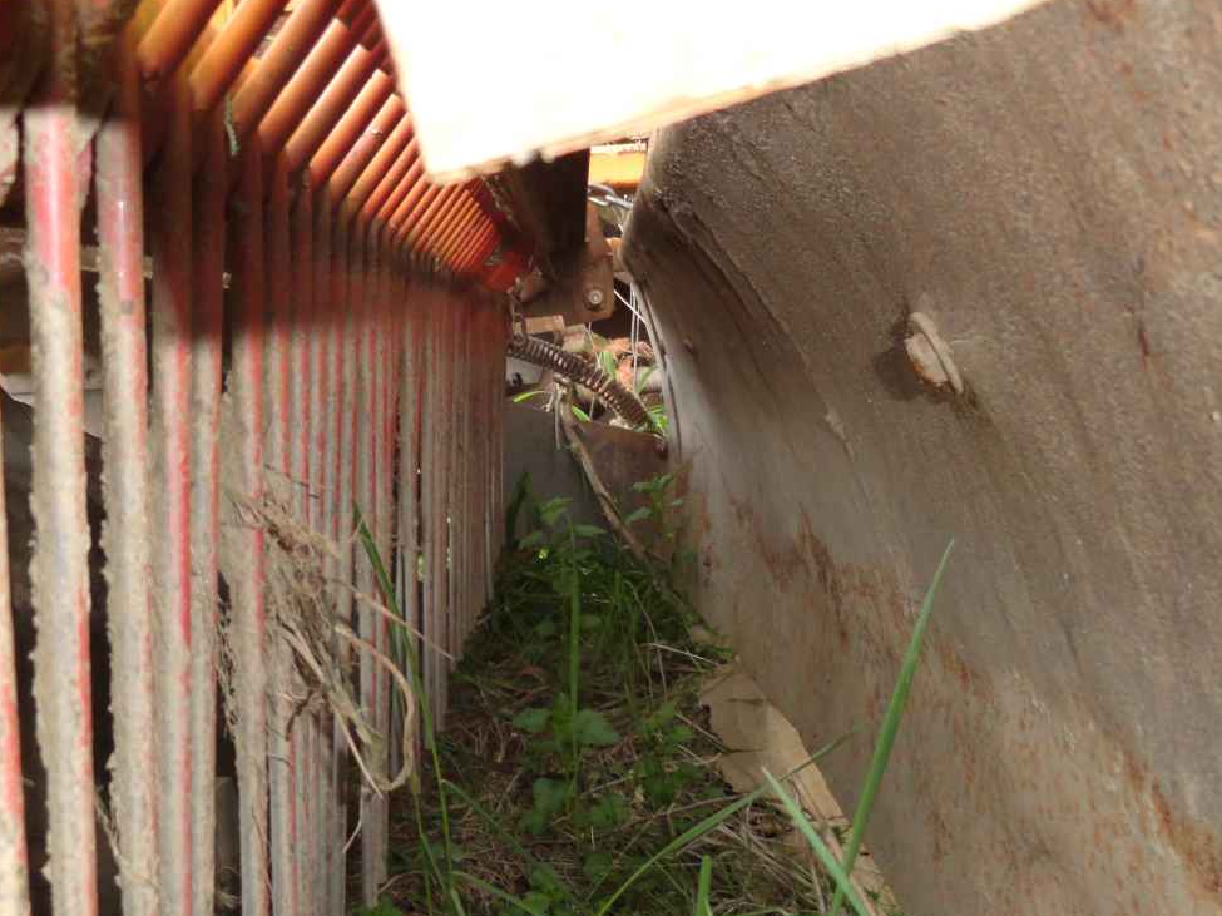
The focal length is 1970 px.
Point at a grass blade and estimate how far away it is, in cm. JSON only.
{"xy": [893, 718], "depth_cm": 70.2}
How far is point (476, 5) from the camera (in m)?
0.528
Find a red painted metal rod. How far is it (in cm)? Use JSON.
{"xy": [252, 688], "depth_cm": 94.2}
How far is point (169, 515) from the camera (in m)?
0.800
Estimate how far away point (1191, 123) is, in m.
0.692
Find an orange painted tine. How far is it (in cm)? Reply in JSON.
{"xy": [246, 31], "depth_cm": 77.4}
